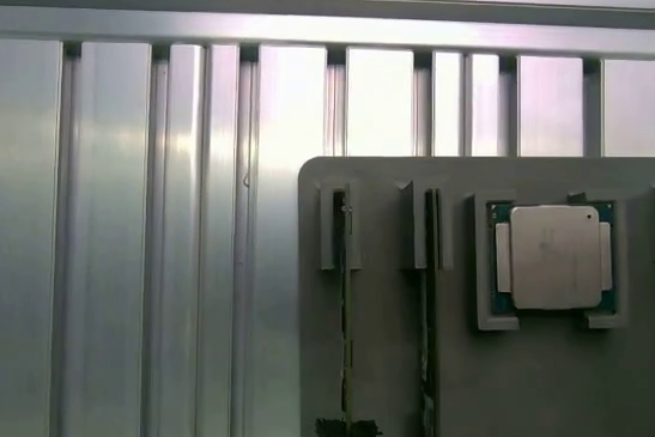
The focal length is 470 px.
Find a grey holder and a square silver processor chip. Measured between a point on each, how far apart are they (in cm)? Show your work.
Grey holder: at (540, 408), depth ≈ 20.4 cm
Square silver processor chip: at (553, 258), depth ≈ 19.3 cm
Offset in the image plane ≈ 6.6 cm
Depth offset = 20.4 − 19.3 = 1.1 cm
Straight-line distance = √(offset in the image plane² + depth offset²) = √(6.6² + 1.1²) = 6.7 cm
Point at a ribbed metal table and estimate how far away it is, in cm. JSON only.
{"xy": [122, 327], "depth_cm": 20.7}
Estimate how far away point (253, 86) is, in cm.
21.5
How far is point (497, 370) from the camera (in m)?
0.203
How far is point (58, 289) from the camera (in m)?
0.207
